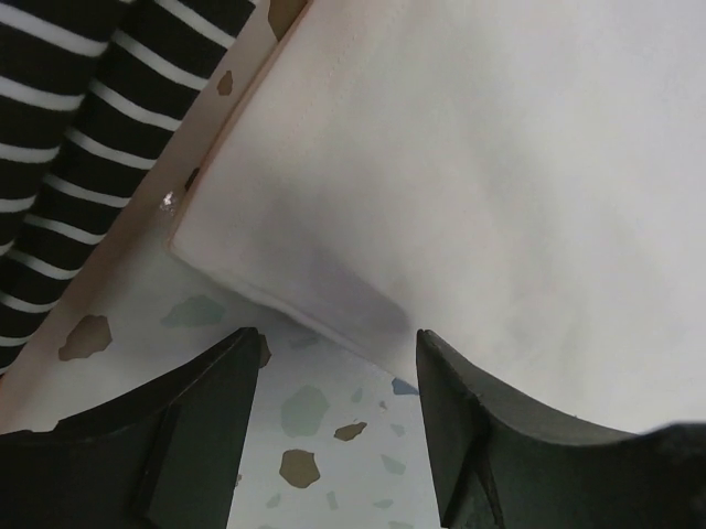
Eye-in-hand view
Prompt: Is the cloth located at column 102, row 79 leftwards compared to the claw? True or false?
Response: true

